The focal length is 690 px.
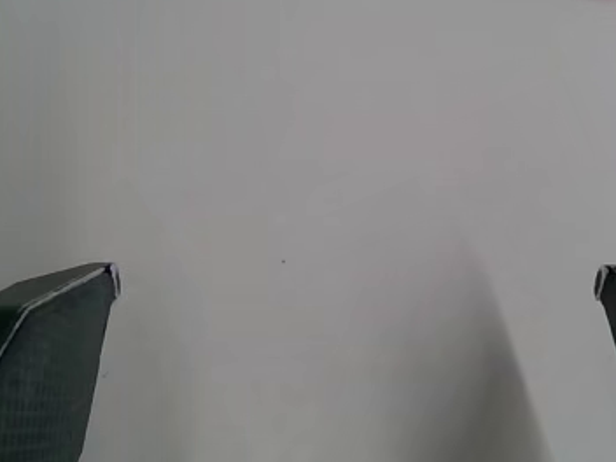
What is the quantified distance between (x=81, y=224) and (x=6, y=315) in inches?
1.90

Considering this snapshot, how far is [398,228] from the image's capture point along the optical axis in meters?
0.13

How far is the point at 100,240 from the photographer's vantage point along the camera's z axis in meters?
0.12

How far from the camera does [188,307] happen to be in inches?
4.42

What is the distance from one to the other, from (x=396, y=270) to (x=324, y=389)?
27 mm

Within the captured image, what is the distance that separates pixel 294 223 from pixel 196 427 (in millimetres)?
41

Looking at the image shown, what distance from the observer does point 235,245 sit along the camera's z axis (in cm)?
12.1

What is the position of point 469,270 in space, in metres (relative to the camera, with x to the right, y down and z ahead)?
(0.030, 0.007, 0.127)

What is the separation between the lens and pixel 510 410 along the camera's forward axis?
11.3 cm

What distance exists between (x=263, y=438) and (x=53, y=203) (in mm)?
53

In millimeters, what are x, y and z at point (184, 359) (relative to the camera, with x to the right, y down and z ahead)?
(-19, 20, 107)

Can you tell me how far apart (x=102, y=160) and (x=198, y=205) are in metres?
0.02

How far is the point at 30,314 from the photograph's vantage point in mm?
71

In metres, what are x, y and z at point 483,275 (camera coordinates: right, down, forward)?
(0.033, 0.008, 0.127)

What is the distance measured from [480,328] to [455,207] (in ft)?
0.08

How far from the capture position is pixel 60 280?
0.286 ft

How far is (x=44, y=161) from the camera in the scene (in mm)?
121

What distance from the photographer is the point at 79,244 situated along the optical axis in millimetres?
114
